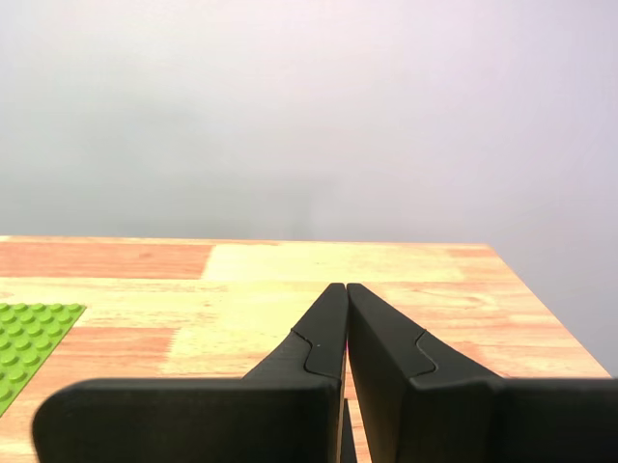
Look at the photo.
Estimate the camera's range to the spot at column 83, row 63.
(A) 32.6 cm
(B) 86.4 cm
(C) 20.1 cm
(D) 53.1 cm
(B) 86.4 cm
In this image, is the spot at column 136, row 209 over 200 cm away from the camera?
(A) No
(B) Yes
(A) No
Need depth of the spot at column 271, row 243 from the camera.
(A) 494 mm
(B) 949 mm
(A) 494 mm
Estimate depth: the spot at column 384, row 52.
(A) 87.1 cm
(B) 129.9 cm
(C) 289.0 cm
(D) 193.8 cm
(A) 87.1 cm
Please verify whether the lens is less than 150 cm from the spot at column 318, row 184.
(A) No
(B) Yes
(B) Yes
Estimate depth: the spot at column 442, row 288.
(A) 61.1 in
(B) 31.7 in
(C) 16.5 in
(C) 16.5 in
